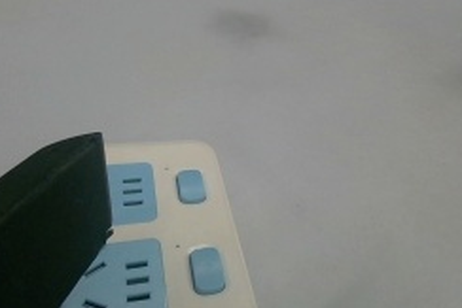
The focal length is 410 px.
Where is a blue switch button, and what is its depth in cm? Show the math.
Pixel: (205, 257)
Endpoints: (204, 248), (210, 293)
Size in the image = √((210 - 204)² + (293 - 248)²) = 45 px
Real size ≈ 1.8 cm
Depth = focal length · real size / size in the image = 410 · 1.8 / 45 = 16.4 cm
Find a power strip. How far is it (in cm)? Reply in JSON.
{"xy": [163, 293], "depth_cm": 14.8}
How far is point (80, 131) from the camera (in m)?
0.239
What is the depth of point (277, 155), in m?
0.255
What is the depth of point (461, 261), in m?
0.219
